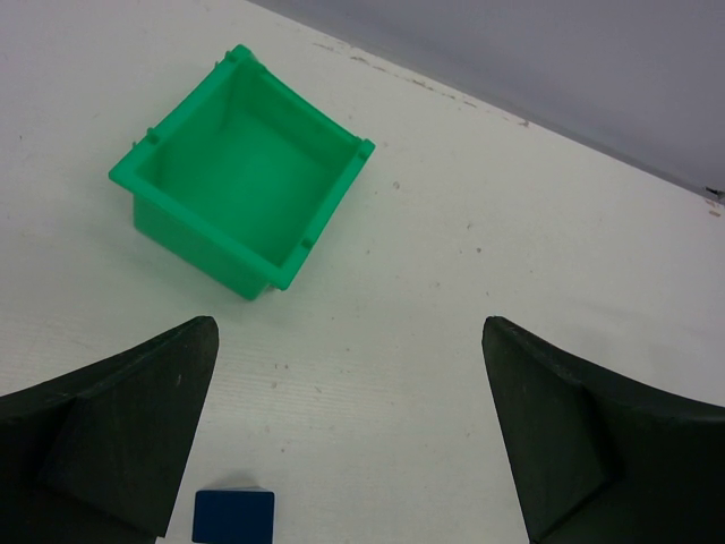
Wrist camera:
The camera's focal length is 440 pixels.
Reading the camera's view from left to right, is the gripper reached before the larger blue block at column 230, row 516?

No

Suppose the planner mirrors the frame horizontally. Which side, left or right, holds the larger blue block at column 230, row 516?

Right

